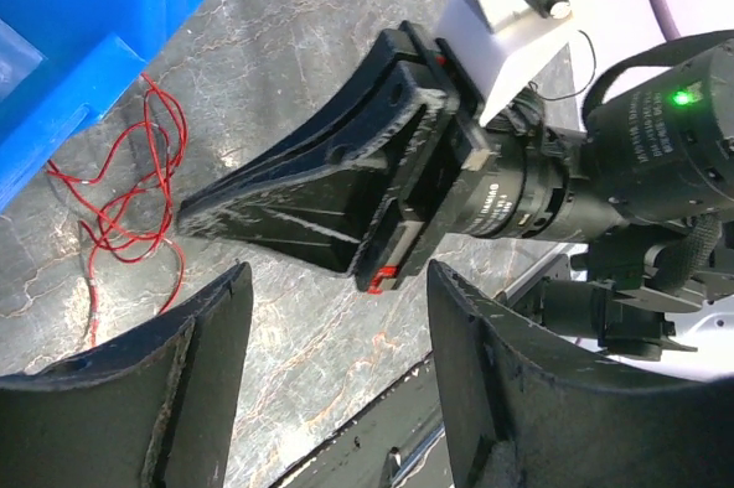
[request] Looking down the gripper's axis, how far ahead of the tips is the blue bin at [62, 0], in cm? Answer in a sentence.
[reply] The blue bin lies ahead of the gripper tips, along the gripper axis, by 7.7cm.
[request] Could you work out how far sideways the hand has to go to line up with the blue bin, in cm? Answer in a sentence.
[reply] To line the gripper up with the blue bin, it needs to move 9.2cm left.
